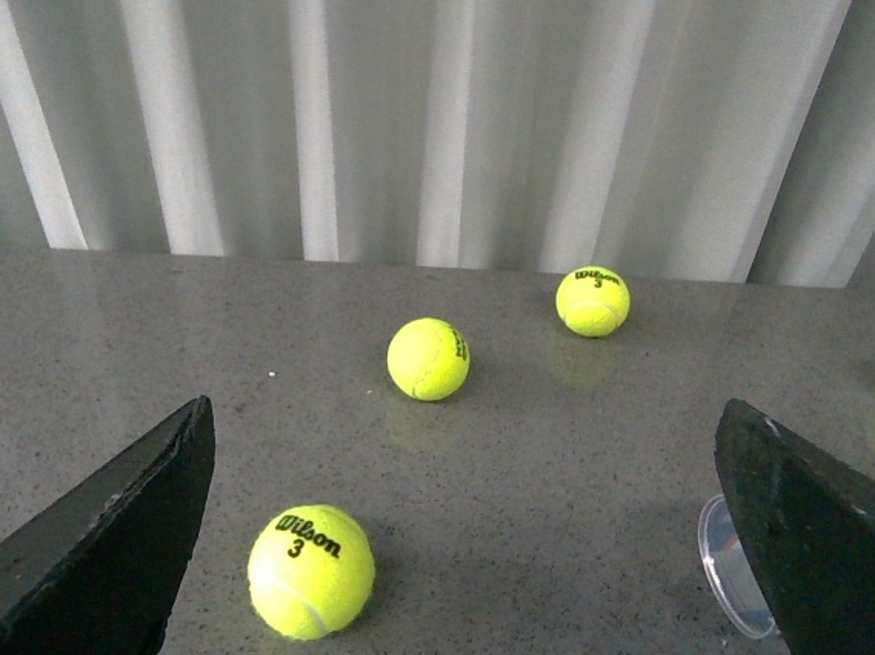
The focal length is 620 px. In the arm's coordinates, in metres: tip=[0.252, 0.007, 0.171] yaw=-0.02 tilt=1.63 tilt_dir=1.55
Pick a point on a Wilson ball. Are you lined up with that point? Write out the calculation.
Wilson ball: pixel (309, 571)
Going straight down, the gripper lands: below the image
Gap right in the image ≈ -0.050 m
Gap up in the image ≈ 0.135 m
Image right, in the arm's axes = (cos(yaw), sin(yaw)) = (cos(-0.02), sin(-0.02)) = (1.000, -0.020)
Image up, in the arm's axes = (-sin(yaw), cos(yaw)) = (0.020, 1.000)
Move = gap right × image right + gap up × image up = -0.050 × (1.000, -0.020) + 0.135 × (0.020, 1.000) = (-0.047, 0.136) m
Goal = tip + move = (0.252, 0.007) + (-0.047, 0.136) = (0.205, 0.143) m
Length of the move = √((-0.047)² + 0.136²) = 0.144 m
Lined up (within 0.02 m)? 0.144 ≥ 0.02, so no
